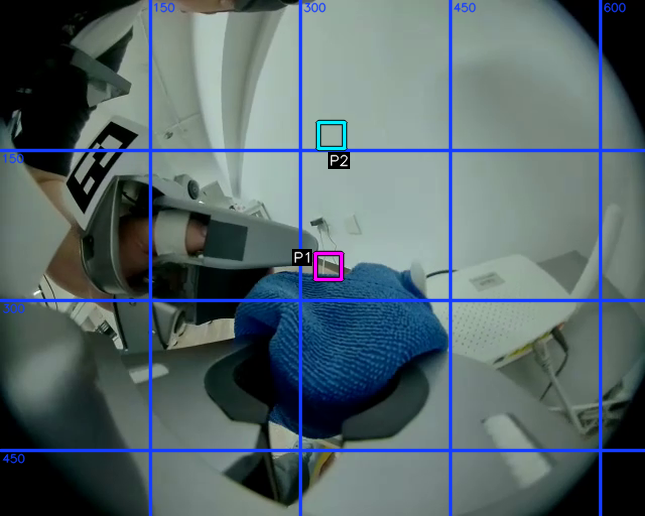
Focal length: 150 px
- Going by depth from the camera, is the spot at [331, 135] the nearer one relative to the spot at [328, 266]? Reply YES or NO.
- YES
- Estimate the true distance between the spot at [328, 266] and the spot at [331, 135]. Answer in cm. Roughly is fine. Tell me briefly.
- They're about 80 centimeters apart.
